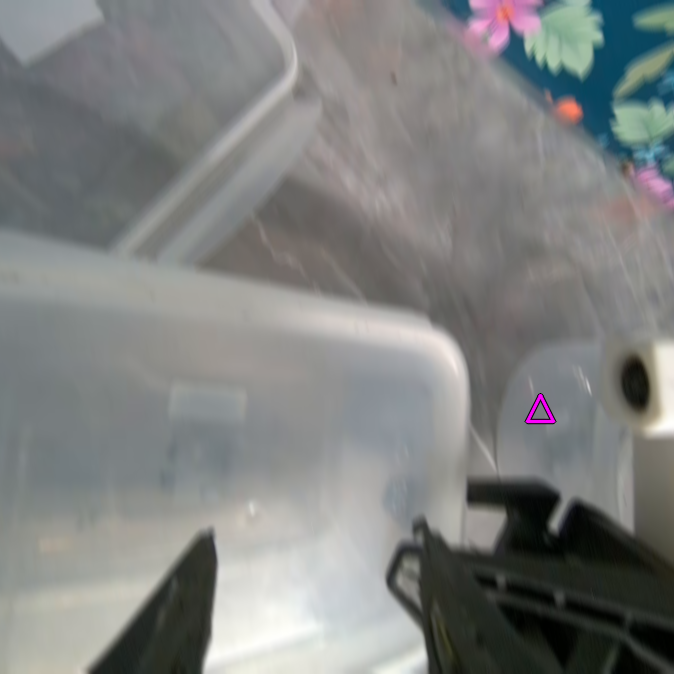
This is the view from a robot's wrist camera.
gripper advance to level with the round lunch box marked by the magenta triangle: 18.6 cm
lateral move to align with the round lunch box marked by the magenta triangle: 17.5 cm right
